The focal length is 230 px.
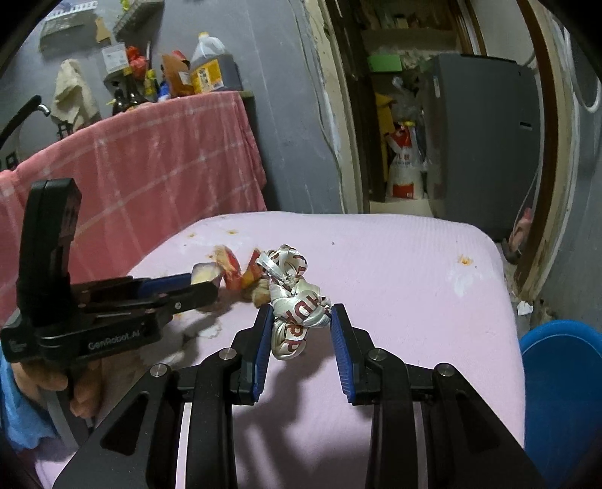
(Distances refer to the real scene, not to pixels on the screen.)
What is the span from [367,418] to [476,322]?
9.5cm

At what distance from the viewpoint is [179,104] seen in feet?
1.12

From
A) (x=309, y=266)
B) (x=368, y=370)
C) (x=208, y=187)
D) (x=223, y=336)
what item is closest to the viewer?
(x=368, y=370)

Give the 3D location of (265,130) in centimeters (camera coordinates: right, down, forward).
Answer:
(-9.8, -35.1, 60.6)

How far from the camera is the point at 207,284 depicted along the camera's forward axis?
16.7cm

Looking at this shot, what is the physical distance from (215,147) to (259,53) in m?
0.33

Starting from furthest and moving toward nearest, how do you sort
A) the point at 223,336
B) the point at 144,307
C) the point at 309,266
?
the point at 309,266 → the point at 223,336 → the point at 144,307

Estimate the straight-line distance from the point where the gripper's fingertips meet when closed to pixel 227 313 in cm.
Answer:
8.4

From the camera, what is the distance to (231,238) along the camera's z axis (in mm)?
292

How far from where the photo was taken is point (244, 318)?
178 mm

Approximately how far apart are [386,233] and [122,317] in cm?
23.7

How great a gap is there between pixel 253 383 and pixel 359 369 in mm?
37

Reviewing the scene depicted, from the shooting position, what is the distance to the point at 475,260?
0.16 metres

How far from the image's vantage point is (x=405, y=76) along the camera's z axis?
103.0 cm

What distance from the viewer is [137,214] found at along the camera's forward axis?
31.7cm

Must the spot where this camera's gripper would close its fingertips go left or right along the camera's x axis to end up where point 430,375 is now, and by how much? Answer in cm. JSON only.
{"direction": "right", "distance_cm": 4.7}

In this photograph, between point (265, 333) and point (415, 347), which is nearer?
point (265, 333)

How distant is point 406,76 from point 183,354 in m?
1.64

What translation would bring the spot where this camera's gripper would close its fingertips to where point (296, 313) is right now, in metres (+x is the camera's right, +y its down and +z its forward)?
(-0.002, -0.005, -0.018)

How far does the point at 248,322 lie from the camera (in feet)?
0.57

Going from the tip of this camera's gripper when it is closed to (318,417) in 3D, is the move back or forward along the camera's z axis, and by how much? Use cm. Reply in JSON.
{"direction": "back", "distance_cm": 3.1}

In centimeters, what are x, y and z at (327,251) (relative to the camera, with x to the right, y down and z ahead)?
(2.9, 0.1, 22.9)

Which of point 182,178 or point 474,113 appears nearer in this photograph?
point 182,178

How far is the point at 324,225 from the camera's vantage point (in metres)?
0.28

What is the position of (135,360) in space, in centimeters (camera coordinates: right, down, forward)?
(-13.4, 9.0, 13.9)

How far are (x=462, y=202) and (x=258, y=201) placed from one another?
0.84m

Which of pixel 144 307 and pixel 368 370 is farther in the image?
pixel 144 307
